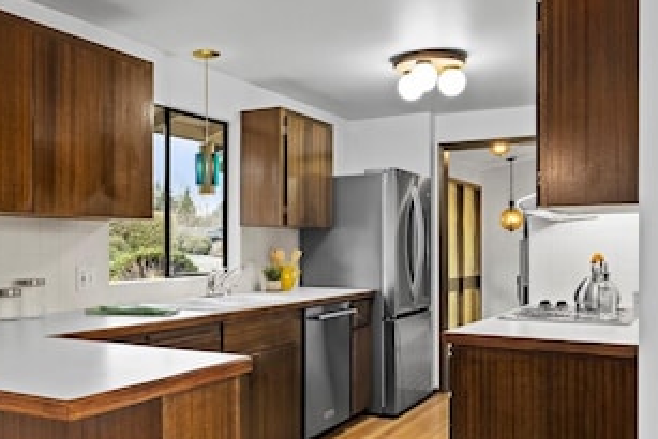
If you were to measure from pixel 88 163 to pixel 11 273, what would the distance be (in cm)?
60

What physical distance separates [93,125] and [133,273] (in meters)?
1.11

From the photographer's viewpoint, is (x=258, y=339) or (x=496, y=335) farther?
(x=258, y=339)

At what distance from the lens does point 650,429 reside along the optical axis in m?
1.88

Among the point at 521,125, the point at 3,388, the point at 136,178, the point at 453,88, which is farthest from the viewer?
the point at 521,125

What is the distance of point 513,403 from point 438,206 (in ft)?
11.7

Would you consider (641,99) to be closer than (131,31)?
Yes

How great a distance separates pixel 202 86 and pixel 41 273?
1.71 metres

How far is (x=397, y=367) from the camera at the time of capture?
16.4 ft

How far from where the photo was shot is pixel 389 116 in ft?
19.6

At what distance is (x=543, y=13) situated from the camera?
2.50 meters

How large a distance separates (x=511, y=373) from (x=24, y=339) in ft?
5.54

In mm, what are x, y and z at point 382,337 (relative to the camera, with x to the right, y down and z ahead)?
(375, 850, 4996)

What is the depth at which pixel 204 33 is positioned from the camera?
372cm

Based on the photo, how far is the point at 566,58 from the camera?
7.99 ft

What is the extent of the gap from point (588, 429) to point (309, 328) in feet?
7.23

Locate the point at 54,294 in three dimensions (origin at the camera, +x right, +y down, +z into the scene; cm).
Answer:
(-131, 36, 325)

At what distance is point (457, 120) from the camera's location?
19.3 ft

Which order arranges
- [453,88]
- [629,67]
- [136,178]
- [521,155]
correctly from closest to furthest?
[629,67] < [136,178] < [453,88] < [521,155]

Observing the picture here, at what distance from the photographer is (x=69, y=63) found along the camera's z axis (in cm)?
294

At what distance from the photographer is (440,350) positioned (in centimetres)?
587

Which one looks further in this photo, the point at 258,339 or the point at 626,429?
the point at 258,339

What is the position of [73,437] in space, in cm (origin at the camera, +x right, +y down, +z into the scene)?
(-66, 56, 172)
